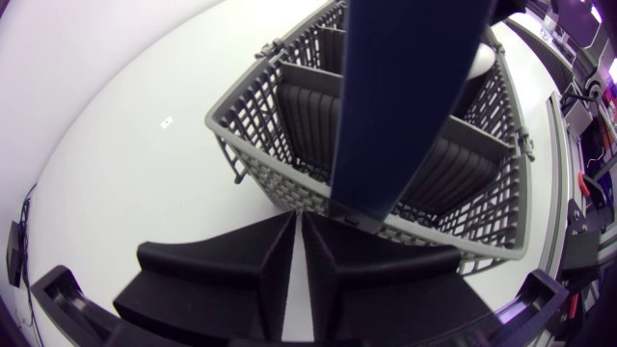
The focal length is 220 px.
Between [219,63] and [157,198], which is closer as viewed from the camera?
[157,198]

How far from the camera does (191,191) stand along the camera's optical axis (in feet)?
0.679

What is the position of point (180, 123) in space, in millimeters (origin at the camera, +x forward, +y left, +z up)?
(259, 158, 45)

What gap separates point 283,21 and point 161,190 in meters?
0.369

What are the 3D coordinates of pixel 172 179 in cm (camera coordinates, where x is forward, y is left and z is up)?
(21.7, 14.4, -2.5)

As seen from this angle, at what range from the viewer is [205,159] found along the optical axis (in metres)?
0.225

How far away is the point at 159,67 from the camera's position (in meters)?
0.356

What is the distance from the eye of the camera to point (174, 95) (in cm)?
29.5

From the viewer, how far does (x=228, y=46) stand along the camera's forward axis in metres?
0.346

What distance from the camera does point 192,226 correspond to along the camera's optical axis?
188 mm

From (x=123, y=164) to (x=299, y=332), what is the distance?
0.990 feet

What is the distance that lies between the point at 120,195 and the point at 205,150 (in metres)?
0.142

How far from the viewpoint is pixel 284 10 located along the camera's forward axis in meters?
0.409

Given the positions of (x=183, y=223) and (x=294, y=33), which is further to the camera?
(x=183, y=223)

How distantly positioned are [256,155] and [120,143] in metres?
0.318

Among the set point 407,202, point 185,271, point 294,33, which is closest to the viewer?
point 185,271

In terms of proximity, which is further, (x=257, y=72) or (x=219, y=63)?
(x=219, y=63)

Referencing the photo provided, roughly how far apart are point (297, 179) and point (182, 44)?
1.570 ft

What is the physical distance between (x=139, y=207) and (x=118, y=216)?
0.044 m

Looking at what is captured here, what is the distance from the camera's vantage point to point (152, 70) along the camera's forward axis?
357 millimetres

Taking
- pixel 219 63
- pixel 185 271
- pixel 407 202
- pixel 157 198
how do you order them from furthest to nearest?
pixel 219 63 > pixel 157 198 > pixel 407 202 > pixel 185 271

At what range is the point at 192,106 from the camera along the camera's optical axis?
27.3cm

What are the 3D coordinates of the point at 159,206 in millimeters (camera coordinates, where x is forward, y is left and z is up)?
(201, 154, -55)
